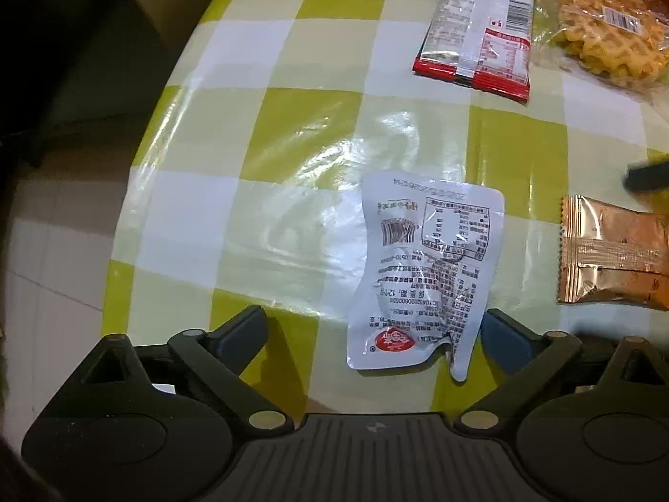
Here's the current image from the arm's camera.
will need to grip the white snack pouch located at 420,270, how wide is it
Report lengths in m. 0.055
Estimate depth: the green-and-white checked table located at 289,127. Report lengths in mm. 174
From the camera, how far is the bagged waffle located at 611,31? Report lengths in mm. 152
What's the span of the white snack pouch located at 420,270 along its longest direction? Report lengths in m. 0.084
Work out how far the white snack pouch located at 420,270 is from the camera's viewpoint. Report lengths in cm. 15.0
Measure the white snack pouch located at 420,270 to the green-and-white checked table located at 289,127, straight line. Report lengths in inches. 3.8
